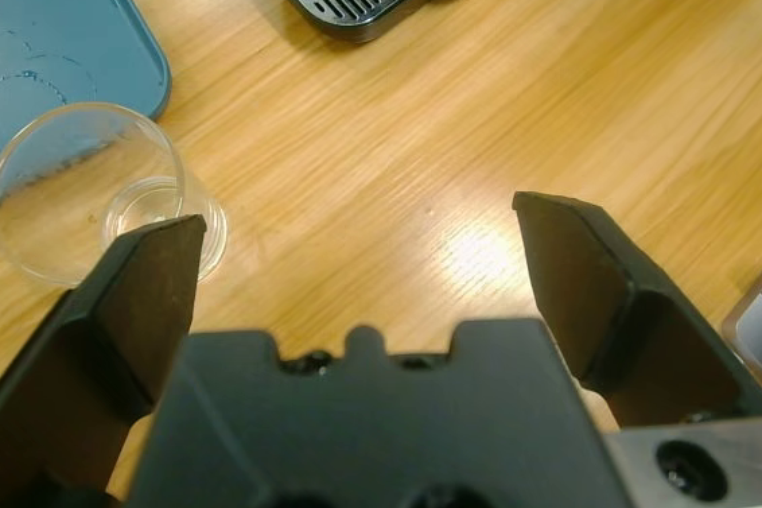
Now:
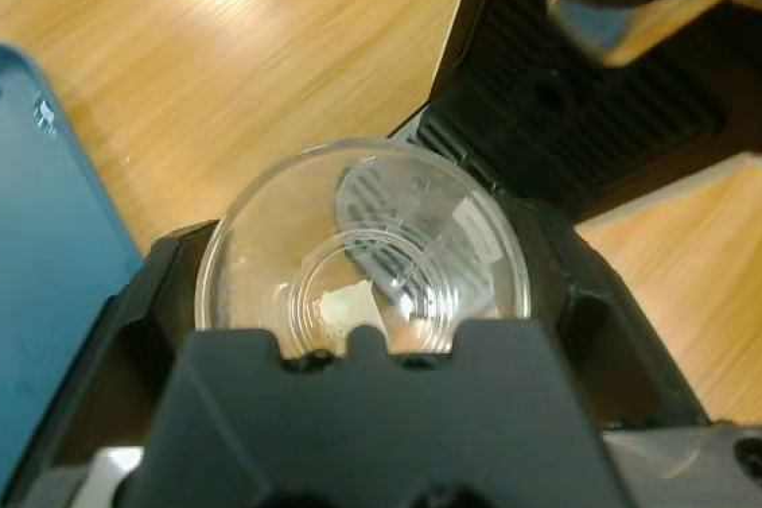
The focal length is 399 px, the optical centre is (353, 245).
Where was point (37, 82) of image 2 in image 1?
out of view
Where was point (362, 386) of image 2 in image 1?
on the gripper
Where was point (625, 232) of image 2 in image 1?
[488, 8]
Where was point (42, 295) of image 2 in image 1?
[46, 17]
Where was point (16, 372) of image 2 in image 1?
[23, 67]
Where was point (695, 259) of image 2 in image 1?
[538, 30]
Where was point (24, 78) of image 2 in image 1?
out of view
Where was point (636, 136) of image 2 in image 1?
out of view
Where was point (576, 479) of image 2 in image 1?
on the gripper
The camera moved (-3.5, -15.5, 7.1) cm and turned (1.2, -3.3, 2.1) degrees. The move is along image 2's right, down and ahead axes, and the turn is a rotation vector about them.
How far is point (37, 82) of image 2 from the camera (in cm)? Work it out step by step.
In image 1: out of view, so can't triangulate
Depth by eye ~ 20.8 cm
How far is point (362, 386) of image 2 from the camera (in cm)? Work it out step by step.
In image 1: it moves with the camera, so can't triangulate
Depth by eye ~ 5.0 cm
